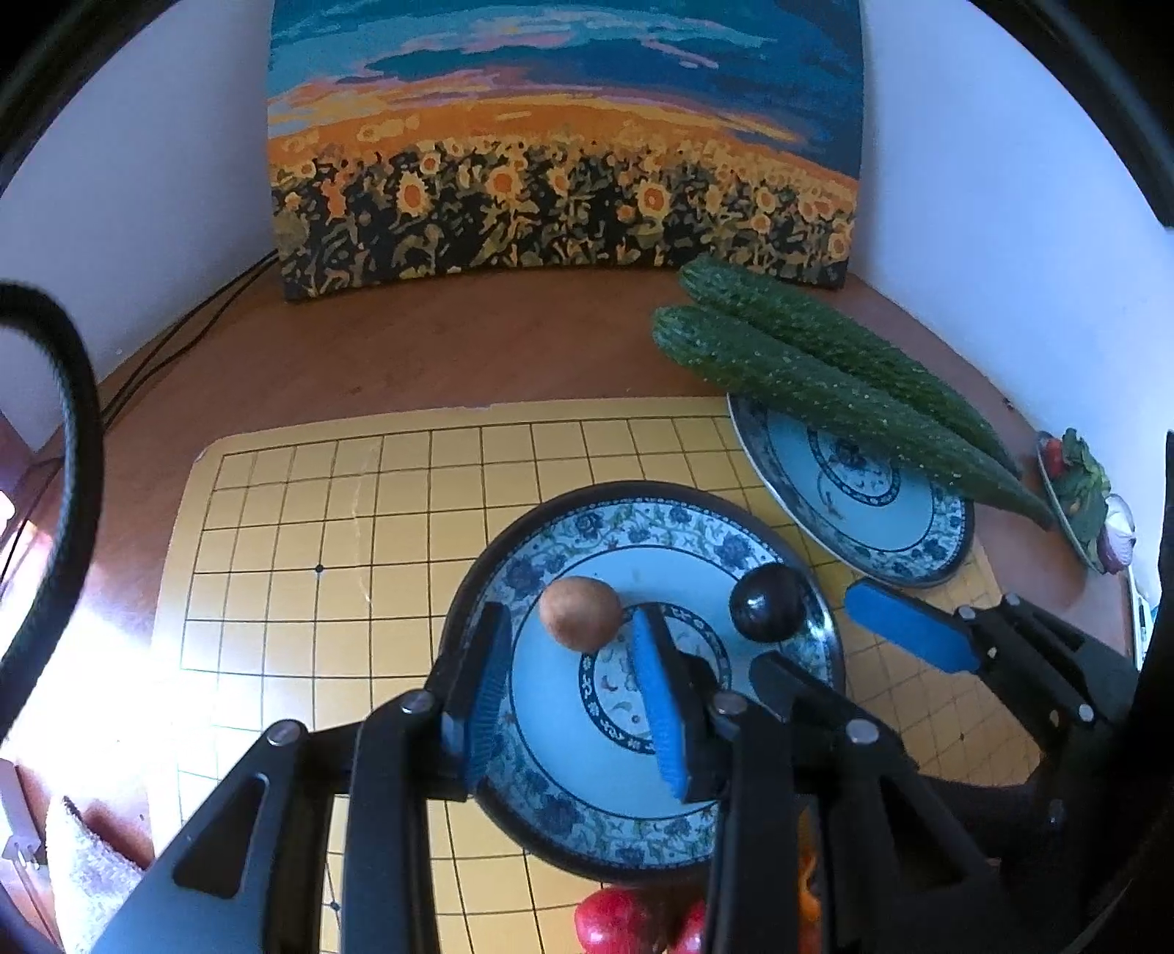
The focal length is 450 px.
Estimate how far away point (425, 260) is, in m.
0.271
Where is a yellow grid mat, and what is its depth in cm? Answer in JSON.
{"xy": [330, 529], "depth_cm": 17.1}
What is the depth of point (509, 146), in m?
0.231
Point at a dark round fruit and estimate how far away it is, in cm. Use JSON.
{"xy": [765, 601], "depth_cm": 14.4}
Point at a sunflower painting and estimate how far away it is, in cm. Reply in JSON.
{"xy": [565, 147], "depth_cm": 23.9}
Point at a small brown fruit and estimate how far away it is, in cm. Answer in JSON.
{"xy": [580, 613], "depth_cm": 13.7}
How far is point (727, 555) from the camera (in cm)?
17.4
